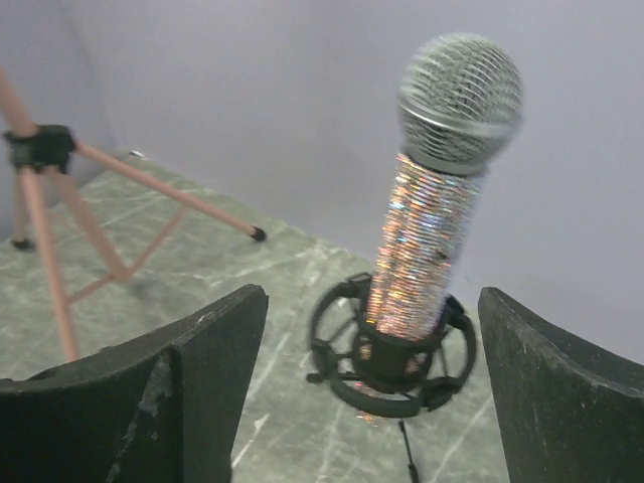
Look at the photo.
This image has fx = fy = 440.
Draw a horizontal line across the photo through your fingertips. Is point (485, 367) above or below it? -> below
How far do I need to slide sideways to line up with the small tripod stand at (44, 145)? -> 32.5 cm left
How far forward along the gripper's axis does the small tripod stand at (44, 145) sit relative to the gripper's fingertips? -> 25.5 cm
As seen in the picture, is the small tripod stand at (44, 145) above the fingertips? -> yes
